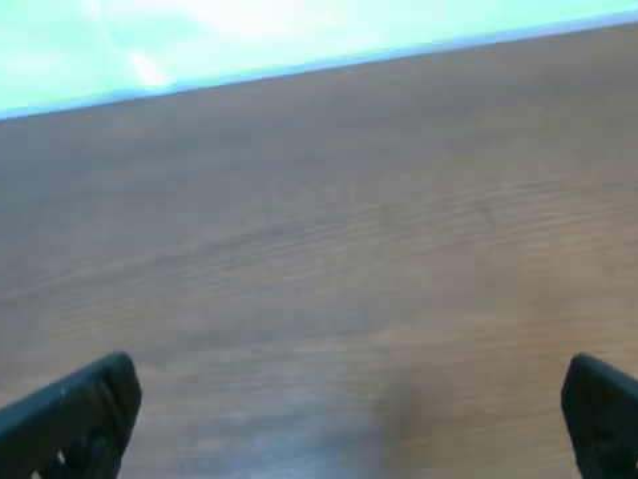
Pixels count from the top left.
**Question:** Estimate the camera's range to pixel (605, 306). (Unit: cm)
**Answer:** 32.9cm

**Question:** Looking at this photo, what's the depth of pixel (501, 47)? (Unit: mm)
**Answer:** 543mm

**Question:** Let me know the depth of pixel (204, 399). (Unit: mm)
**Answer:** 336mm

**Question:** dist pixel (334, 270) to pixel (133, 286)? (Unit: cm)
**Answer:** 18.7cm

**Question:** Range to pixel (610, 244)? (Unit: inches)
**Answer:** 14.2in

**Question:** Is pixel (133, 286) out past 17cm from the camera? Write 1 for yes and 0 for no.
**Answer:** 1

